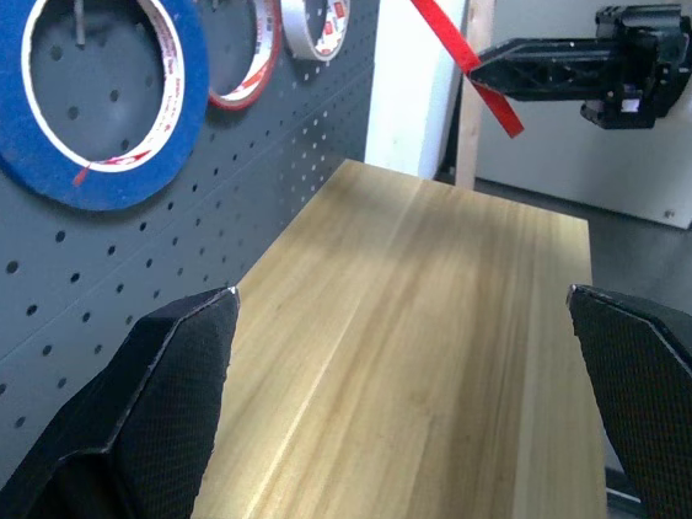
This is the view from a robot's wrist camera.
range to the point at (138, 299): 28.2 cm.
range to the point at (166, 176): 24.6 cm.
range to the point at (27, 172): 18.0 cm.
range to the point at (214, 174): 32.0 cm.
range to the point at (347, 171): 55.9 cm.
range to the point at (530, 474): 28.9 cm.
